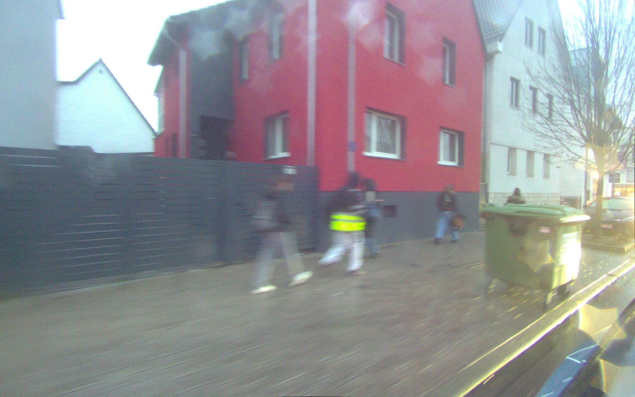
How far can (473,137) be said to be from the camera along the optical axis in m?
11.9

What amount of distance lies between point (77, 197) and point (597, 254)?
1112cm

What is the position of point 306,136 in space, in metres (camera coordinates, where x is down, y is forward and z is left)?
(-1.35, 7.89, 0.16)

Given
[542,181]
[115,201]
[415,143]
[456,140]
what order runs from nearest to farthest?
[115,201]
[415,143]
[456,140]
[542,181]

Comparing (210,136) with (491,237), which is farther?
(210,136)

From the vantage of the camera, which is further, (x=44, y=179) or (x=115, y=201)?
(x=115, y=201)

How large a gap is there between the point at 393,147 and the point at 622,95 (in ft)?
20.5

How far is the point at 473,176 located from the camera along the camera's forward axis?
39.3 ft

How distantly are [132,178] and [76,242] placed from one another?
1122mm

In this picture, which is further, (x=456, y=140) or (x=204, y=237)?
(x=456, y=140)

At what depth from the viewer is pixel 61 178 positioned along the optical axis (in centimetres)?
450

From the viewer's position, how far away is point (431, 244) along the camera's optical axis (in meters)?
8.84

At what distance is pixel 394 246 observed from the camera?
8.44 meters

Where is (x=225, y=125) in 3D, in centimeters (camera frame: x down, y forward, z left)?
(-249, 1230, 327)

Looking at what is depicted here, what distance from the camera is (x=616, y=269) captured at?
6.86 m

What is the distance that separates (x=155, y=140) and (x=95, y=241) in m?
13.3

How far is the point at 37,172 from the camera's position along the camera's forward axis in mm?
4345

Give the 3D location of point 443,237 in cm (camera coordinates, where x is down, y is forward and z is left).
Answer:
(115, 923, -365)

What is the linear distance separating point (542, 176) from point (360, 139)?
1281 centimetres

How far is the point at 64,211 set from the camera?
177 inches

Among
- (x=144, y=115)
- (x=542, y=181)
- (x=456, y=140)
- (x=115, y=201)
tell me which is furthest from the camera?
(x=144, y=115)

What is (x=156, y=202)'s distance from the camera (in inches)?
207

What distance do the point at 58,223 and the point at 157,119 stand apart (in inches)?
556
